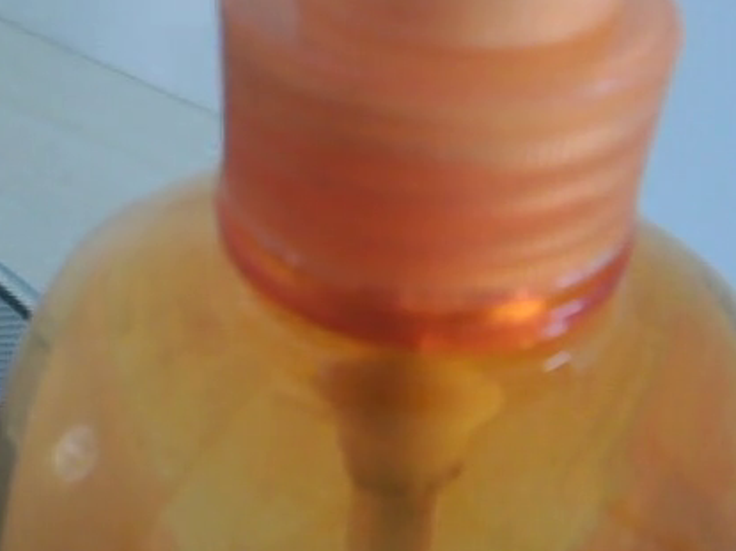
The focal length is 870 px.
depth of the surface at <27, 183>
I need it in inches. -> 14.7 in
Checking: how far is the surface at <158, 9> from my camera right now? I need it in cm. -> 41.5 cm
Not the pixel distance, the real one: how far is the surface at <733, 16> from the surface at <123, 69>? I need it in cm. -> 28.6 cm
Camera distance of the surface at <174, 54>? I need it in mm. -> 429 mm
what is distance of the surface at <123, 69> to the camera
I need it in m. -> 0.445 m
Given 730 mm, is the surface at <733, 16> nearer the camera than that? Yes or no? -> yes
